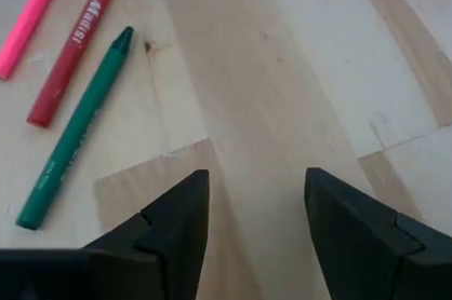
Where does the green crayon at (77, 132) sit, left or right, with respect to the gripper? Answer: Left.
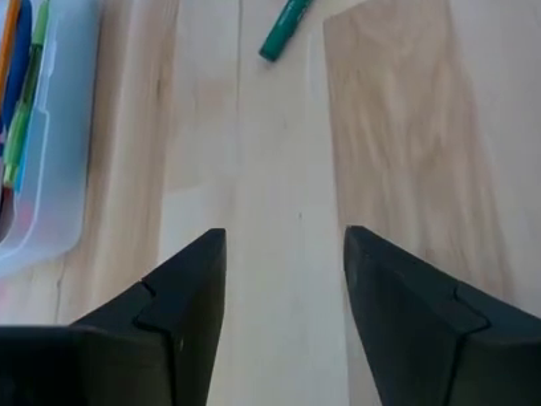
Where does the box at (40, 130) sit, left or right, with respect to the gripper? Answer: Left.
